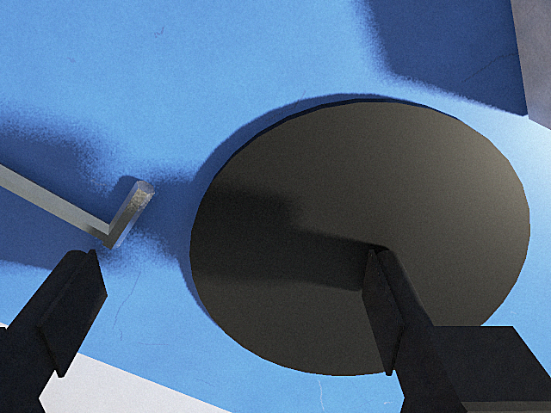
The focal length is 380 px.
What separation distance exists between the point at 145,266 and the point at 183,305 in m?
0.019

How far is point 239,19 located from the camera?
0.276 ft

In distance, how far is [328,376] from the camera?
0.144 metres

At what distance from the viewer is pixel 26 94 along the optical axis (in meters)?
0.093

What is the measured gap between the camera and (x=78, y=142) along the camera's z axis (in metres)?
0.099

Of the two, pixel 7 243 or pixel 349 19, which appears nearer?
pixel 349 19

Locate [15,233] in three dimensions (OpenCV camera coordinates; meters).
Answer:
(-0.078, 0.008, 0.113)

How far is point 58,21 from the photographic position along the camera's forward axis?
0.085 m

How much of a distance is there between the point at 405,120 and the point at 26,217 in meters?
0.109

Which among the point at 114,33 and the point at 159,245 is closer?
the point at 114,33

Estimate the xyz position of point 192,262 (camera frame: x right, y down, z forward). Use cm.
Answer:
(-2.5, 1.7, 11.3)

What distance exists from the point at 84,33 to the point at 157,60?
1.7 centimetres

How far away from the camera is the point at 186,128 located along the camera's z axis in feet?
0.317

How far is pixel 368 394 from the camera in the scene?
0.149 metres

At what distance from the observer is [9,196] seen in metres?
0.107

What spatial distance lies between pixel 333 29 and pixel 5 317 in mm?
141

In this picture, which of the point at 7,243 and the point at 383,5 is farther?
the point at 7,243
